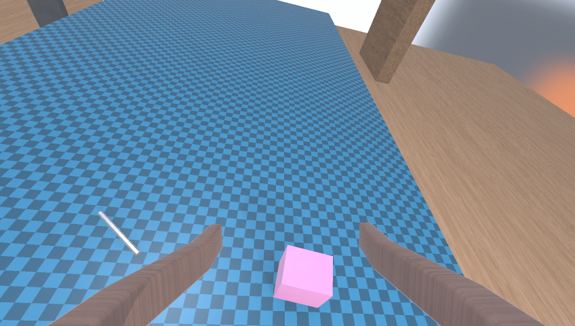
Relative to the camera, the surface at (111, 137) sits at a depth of 38cm.
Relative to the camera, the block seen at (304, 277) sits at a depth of 24cm.
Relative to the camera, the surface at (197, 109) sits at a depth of 47cm.
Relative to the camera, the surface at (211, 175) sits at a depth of 37cm.
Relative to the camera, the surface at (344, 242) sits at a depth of 34cm.
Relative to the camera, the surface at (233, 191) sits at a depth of 35cm.
